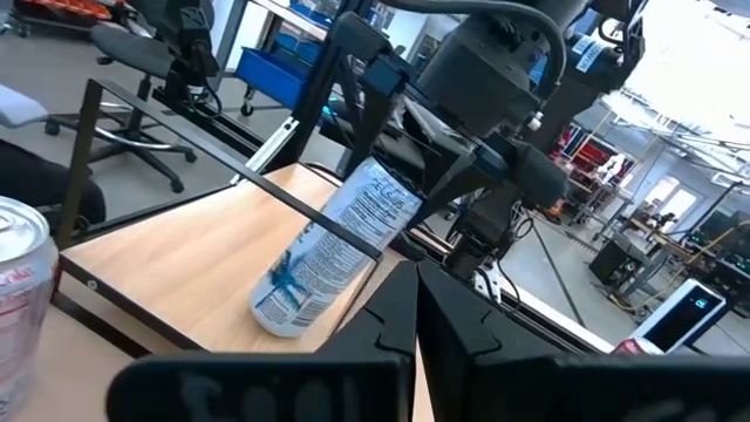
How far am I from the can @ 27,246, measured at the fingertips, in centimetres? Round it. Close to 21 centimetres.
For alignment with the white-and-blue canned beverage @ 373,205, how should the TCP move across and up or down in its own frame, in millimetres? Go 15 millimetres left and 26 millimetres down.
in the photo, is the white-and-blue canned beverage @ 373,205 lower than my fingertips No.
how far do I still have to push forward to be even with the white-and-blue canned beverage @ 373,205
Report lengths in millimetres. Close to 136 millimetres.
